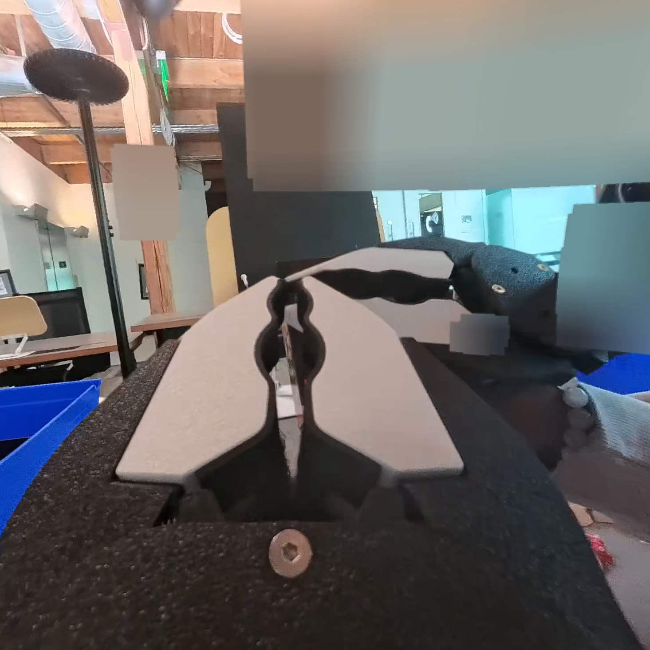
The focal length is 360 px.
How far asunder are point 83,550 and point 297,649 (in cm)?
3.5

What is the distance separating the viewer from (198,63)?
363.8cm

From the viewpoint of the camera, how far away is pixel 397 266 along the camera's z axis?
0.177 metres

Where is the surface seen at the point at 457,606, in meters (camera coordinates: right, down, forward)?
(0.016, 0.034, 0.049)

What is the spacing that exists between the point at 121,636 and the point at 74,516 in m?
0.022

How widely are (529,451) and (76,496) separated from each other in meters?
0.081

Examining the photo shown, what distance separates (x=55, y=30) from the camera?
77.79 inches

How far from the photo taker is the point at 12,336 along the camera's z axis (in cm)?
166.7

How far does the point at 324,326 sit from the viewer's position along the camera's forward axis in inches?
3.96

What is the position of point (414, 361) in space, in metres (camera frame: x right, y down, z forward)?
(0.021, 0.008, 0.090)

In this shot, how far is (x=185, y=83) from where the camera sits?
11.908 feet

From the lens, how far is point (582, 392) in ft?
0.657

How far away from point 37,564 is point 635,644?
0.080 meters

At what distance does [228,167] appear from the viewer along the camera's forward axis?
2.059ft

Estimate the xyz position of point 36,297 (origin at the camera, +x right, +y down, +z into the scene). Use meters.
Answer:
(-2.104, -0.213, 2.387)

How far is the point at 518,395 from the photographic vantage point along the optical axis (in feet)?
0.654
